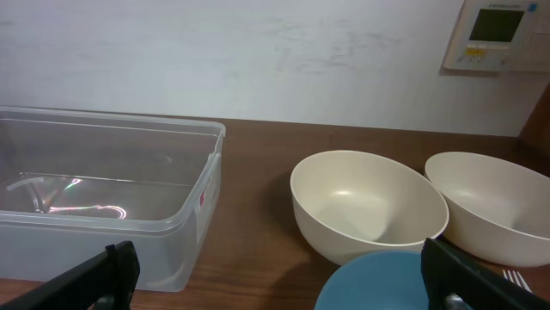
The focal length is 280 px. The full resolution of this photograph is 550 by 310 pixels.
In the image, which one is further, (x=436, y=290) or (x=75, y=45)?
(x=75, y=45)

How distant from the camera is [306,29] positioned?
0.546 meters

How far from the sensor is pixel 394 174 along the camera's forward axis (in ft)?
1.185

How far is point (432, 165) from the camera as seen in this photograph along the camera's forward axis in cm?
38.5

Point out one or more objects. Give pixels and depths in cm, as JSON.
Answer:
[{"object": "container", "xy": [104, 202], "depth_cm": 35.9}]

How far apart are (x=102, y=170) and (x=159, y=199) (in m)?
0.100

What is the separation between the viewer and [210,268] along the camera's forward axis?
0.933ft

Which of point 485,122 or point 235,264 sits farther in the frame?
point 485,122

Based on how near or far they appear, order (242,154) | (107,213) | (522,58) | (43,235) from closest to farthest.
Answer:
(43,235) → (107,213) → (242,154) → (522,58)

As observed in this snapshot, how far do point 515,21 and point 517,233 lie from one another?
1.516 feet

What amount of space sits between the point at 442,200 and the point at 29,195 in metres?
0.501

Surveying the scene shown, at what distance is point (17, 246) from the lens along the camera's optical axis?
22.4 centimetres

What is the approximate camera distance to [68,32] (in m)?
0.559

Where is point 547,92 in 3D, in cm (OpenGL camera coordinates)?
(57.8, 12.9, -58.2)

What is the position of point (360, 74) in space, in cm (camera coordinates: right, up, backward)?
(18.5, 16.7, -58.4)

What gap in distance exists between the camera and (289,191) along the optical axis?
402 millimetres

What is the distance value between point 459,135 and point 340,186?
41.0cm

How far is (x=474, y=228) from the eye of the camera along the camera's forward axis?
0.950 ft
